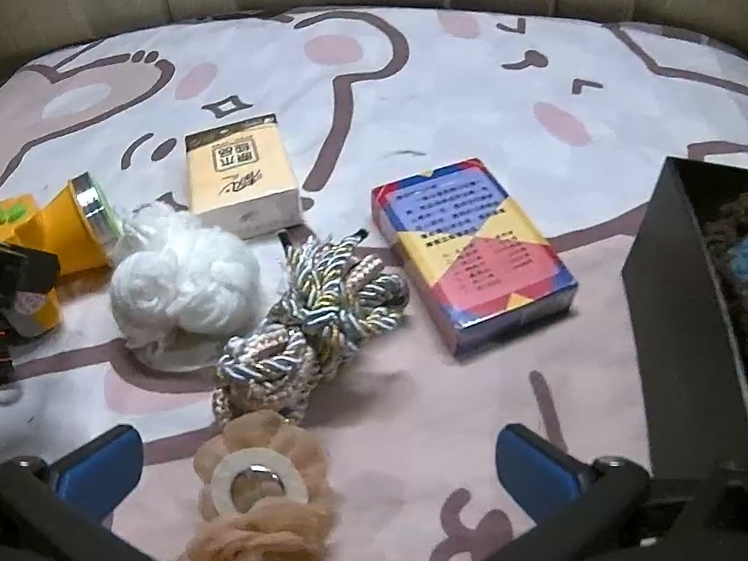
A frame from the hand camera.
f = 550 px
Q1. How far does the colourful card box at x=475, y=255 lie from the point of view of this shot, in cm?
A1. ~22.6 cm

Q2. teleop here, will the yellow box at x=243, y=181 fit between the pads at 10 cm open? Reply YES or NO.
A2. YES

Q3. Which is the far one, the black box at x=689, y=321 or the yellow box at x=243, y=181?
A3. The yellow box

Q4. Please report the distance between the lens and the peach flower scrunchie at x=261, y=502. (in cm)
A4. ~15.6 cm

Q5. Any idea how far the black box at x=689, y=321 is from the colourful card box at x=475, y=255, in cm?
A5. ~9.5 cm

